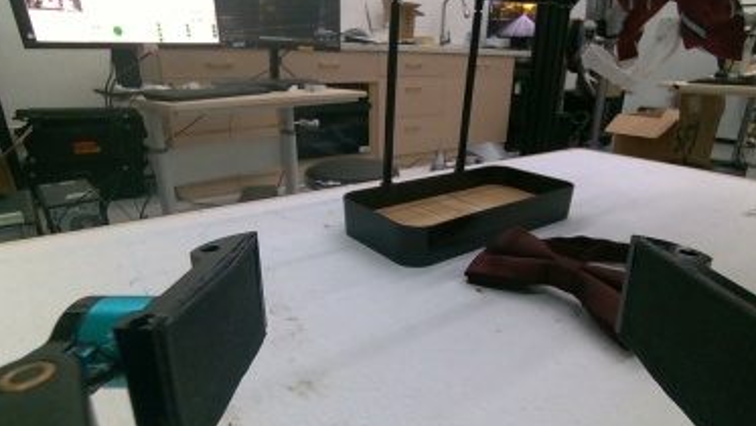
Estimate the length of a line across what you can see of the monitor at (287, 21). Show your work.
Real size ≈ 51.6 cm
Endpoints: (217, 21), (339, 21)
Size in pixels = 339 − 217 = 122 px
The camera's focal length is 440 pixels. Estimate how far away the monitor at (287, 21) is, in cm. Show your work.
Distance from the camera = focal length × real size / size in pixels = 440 × 51.6 / 122 = 186.1 cm
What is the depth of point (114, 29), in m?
1.367
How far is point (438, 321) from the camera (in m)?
0.243
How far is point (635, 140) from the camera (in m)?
2.085
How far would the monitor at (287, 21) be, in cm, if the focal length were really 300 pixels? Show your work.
Distance from the camera = focal length × real size / size in pixels = 300 × 51.6 / 122 = 126.9 cm
